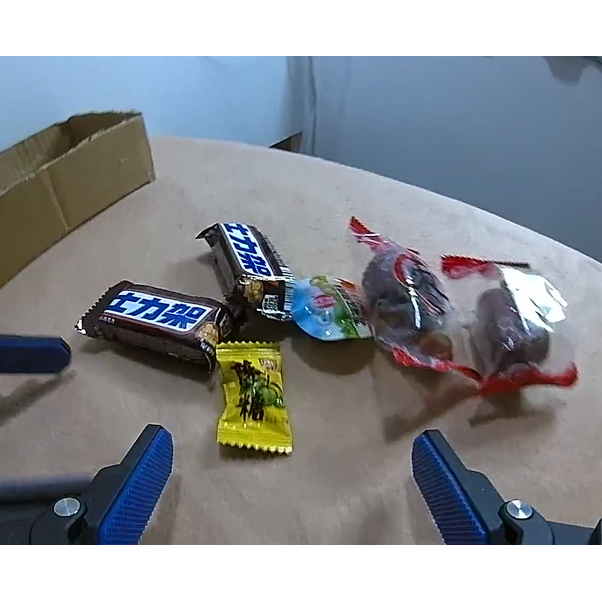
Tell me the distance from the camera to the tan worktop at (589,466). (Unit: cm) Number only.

11.2

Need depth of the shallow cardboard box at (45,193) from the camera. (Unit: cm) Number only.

21.1

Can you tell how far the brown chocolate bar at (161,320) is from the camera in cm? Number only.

15.2

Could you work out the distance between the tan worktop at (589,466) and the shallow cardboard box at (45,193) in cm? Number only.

35.4

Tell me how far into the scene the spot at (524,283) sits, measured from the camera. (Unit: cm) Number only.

15.1

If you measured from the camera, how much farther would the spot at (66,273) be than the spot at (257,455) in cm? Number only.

8.4

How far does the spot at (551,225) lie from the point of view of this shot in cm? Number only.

55.6

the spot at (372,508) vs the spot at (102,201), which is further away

spot at (102,201)

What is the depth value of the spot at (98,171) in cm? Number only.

24.6

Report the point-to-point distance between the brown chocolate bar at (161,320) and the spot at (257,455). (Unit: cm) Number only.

7.1

